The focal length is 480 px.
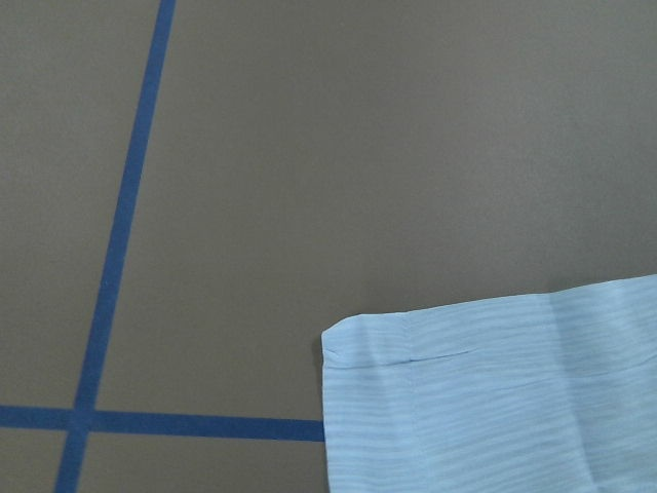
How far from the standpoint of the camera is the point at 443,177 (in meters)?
0.294

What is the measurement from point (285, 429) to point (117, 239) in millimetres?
134

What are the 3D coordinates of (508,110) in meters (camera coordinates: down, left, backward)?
(-0.092, -0.119, -0.316)

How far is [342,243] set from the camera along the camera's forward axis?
0.272m

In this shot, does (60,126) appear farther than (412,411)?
Yes

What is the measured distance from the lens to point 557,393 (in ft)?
0.836

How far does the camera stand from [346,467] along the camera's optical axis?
23.2cm

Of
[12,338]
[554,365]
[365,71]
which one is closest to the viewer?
[12,338]

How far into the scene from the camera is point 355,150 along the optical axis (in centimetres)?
29.3

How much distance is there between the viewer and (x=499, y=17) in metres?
0.343

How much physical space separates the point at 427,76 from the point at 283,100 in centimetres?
9.8

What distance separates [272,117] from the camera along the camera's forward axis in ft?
0.963

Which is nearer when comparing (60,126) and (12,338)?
(12,338)

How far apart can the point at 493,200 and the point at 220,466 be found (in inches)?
8.38

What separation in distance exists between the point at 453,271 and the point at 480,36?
177 mm

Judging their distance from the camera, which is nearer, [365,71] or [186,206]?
[186,206]

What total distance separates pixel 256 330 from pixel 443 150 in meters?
0.160

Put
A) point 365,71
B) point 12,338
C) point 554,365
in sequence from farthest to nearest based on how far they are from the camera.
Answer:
point 365,71, point 554,365, point 12,338

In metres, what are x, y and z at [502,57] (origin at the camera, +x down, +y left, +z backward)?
(-0.133, -0.120, -0.331)

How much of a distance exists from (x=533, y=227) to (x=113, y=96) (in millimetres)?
265

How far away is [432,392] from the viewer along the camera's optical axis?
0.247 m

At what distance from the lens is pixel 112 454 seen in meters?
0.224

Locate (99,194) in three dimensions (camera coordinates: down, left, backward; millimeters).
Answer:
(-30, 128, -265)
